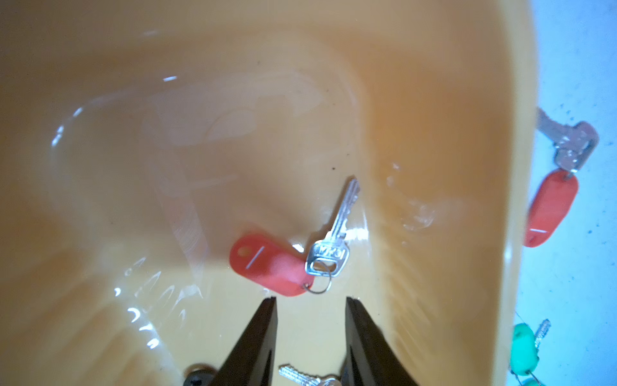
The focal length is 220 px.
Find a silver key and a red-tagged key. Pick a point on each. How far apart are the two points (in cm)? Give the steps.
Silver key: pixel (328, 252), depth ≈ 12.1 cm
Red-tagged key: pixel (268, 264), depth ≈ 11.6 cm
Difference in the image plane ≈ 3.3 cm
Depth difference = 12.1 − 11.6 = 0.5 cm
Straight-line distance = √(difference in the image plane² + depth difference²) = √(3.3² + 0.5²) = 3.3 cm
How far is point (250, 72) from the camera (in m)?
0.091
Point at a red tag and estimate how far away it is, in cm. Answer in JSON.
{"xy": [553, 200], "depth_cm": 13.4}
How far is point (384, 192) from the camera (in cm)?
11.4
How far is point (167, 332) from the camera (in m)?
0.123
